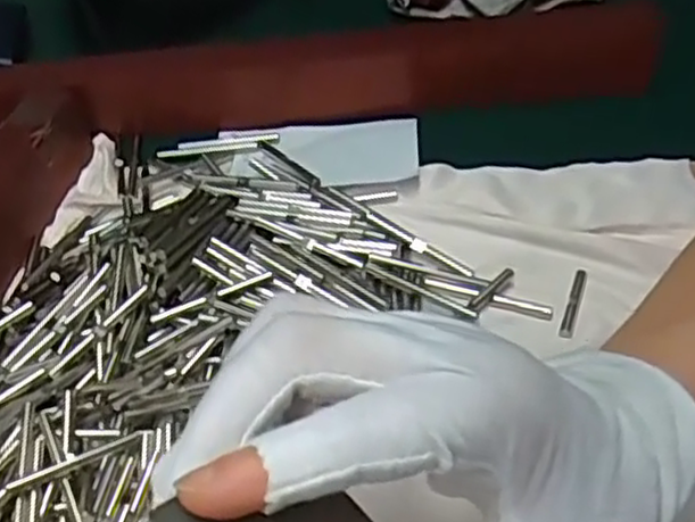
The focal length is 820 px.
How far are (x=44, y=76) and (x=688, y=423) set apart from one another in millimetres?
342

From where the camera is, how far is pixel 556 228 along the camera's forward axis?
374mm

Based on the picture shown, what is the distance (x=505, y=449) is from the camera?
0.18 m

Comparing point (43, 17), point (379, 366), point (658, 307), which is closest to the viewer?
point (379, 366)

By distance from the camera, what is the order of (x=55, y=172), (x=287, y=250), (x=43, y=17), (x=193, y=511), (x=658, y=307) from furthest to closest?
1. (x=43, y=17)
2. (x=55, y=172)
3. (x=287, y=250)
4. (x=658, y=307)
5. (x=193, y=511)

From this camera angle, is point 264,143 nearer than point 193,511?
No

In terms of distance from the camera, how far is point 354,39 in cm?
43.0

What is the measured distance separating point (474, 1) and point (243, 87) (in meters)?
0.15

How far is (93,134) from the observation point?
435 mm

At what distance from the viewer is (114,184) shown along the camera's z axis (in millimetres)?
412

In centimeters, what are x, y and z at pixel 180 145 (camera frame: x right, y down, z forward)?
(-8.8, -6.1, 43.1)

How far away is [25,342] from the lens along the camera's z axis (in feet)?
1.08

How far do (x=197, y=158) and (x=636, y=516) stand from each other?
0.29 m

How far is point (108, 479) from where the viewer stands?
29.9 centimetres

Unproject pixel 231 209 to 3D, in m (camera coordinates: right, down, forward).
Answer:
(-0.054, -0.024, 0.380)

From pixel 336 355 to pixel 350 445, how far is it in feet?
0.08

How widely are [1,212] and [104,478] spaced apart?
0.481 feet

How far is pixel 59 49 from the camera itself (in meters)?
0.55

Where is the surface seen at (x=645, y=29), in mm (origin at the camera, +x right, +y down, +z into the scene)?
(143, -112, 421)

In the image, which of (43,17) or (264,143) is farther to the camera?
(43,17)

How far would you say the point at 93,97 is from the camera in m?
0.43

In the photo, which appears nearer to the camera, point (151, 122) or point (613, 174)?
point (613, 174)

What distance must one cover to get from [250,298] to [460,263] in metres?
0.09
